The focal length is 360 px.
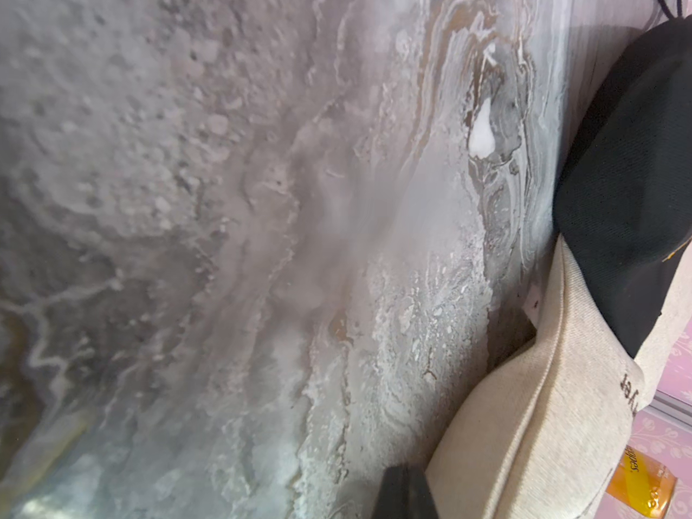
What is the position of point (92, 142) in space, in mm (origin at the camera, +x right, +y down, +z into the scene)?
(-43, -19, 72)

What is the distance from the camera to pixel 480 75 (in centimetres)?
13.2

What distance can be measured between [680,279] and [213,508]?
40.0 cm

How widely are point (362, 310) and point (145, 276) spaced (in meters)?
0.064

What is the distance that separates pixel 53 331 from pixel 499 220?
0.522 feet

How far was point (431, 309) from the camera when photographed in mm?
151

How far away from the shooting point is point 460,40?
0.120m

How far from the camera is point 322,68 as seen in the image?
0.094m

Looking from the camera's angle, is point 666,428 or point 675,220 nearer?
point 675,220

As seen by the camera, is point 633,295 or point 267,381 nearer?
point 267,381

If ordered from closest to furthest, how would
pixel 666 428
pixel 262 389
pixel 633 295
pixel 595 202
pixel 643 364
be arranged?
1. pixel 262 389
2. pixel 595 202
3. pixel 633 295
4. pixel 643 364
5. pixel 666 428

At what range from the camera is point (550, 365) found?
6.41 inches

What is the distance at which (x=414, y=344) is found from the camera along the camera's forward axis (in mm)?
149

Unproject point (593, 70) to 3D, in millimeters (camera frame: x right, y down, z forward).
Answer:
(142, -102, 193)

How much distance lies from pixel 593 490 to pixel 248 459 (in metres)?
0.175

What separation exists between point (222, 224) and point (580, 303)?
186 millimetres

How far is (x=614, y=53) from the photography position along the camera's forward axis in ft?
0.674

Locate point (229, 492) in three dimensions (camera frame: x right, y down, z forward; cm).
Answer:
(-3.2, 6.3, 10.9)

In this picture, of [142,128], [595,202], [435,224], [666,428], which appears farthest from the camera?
[666,428]

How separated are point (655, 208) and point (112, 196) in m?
0.199

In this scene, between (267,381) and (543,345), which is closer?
(267,381)

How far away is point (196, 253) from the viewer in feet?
0.285

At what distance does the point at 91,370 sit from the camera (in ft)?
0.265
